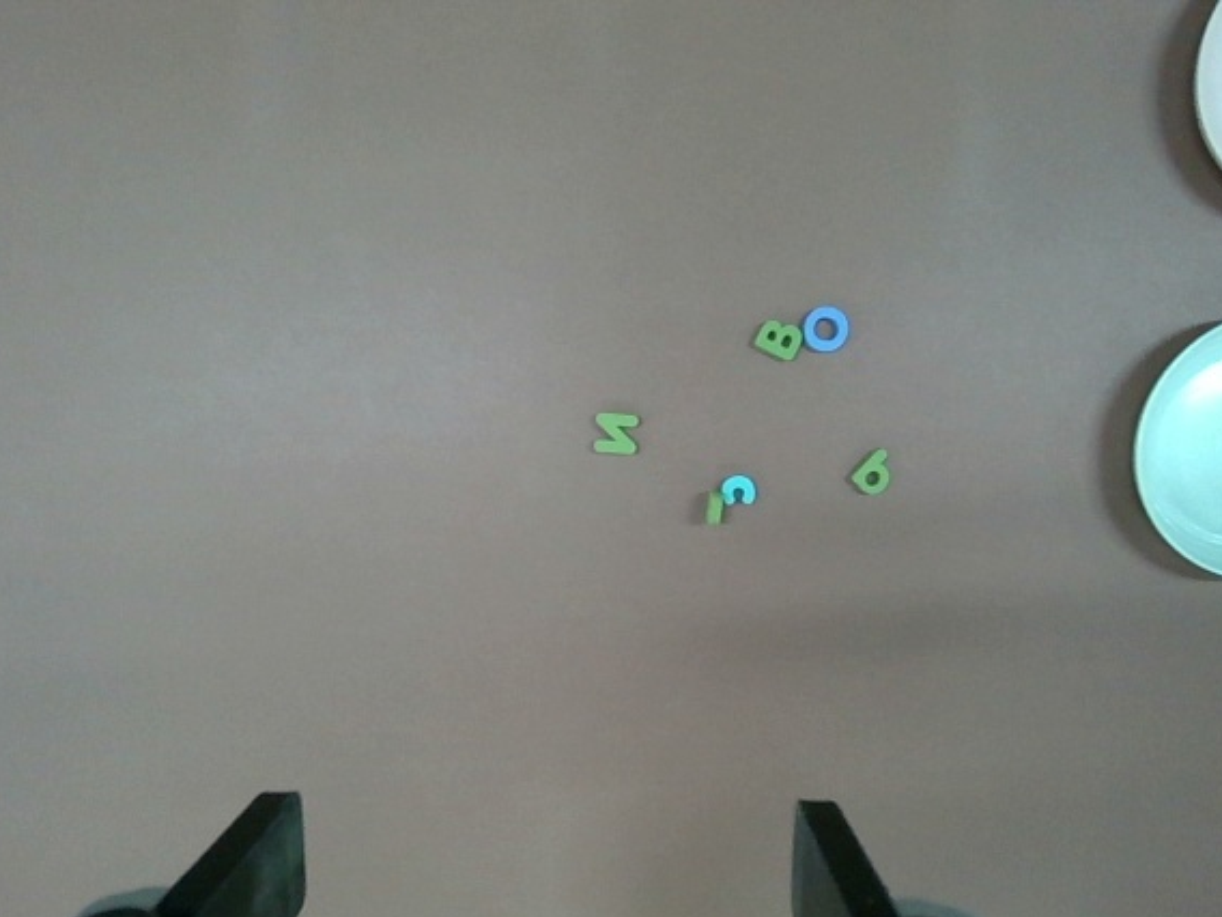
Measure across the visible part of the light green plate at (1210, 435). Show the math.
Physical span: about 17.5 cm
Edge pixels: (1209, 332), (1209, 569)
Span in the image = 569 - 332 = 237 px
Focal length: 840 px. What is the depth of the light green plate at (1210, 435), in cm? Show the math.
Distance from the camera = focal length * physical span / span in the image = 840 * 17.5 / 237 = 62.0 cm
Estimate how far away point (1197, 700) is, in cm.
65.5
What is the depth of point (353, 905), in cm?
69.1
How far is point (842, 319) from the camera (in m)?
0.62
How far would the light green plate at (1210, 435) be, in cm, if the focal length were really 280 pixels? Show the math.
Distance from the camera = focal length * physical span / span in the image = 280 * 17.5 / 237 = 20.7 cm
